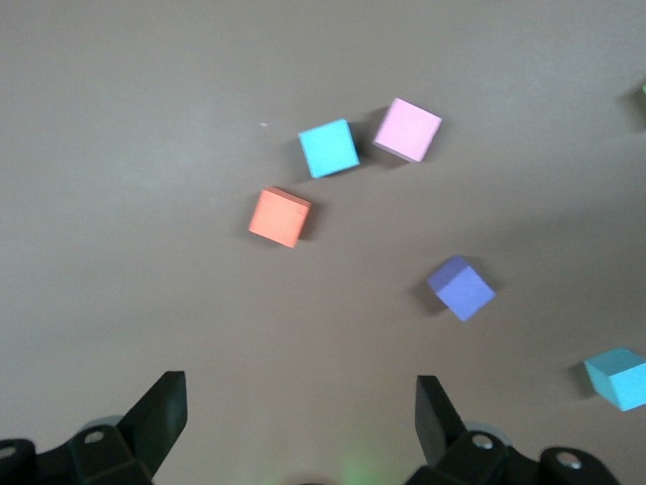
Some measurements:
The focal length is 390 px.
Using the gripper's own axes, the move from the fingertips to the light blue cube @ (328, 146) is 1.3 centimetres right, 16.1 centimetres up and 35.2 centimetres forward.
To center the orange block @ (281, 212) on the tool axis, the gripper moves 5.0 centimetres left and 7.6 centimetres up.
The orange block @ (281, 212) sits 37.5 centimetres from the gripper's fingertips.
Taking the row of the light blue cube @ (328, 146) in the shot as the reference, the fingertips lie below it.
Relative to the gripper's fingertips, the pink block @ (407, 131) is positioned 11.2 centimetres right, 17.7 centimetres up and 34.5 centimetres forward.
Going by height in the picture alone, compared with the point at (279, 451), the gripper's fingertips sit higher.
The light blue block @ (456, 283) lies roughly 41.6 centimetres from the fingertips.
